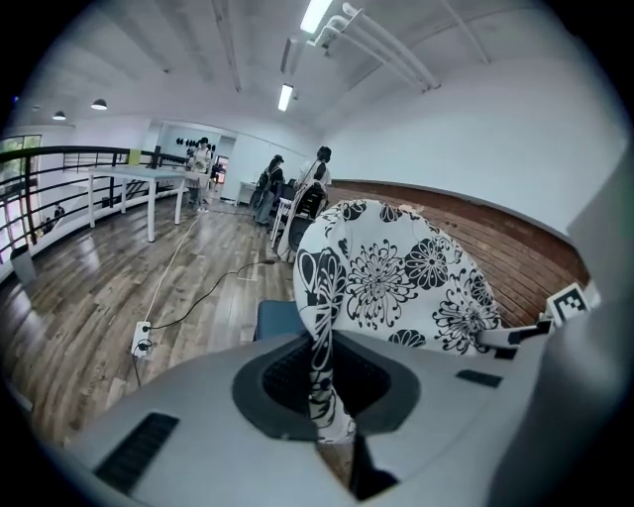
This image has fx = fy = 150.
Could you check which is nearer to the camera, the surface at (370, 180) or the surface at (207, 179)?
surface at (370, 180)
Which of the surface at (297, 158) and the surface at (268, 223) is the camera farther from?
surface at (297, 158)
What's the depth to the surface at (416, 192), in metres? Leave out the unit.
1.32
